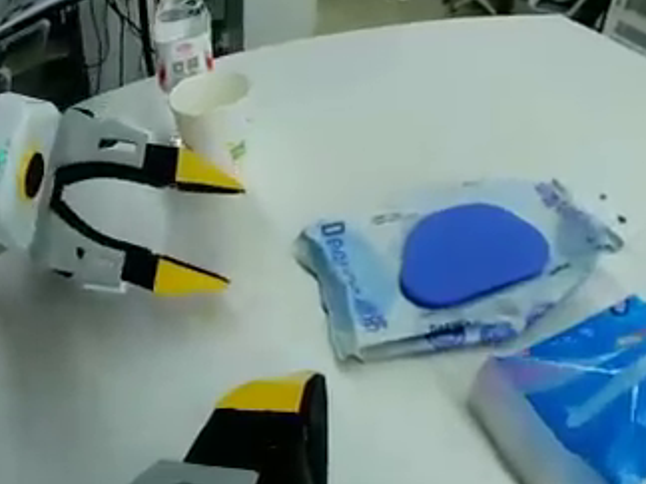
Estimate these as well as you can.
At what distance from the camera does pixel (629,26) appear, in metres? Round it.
1.89 metres
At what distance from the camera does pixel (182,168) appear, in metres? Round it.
0.26 metres
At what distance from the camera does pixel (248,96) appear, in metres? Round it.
0.32 metres
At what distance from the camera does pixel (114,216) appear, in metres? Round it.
0.35 metres
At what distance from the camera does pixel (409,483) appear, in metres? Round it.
0.20 metres
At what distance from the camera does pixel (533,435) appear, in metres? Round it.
0.17 metres
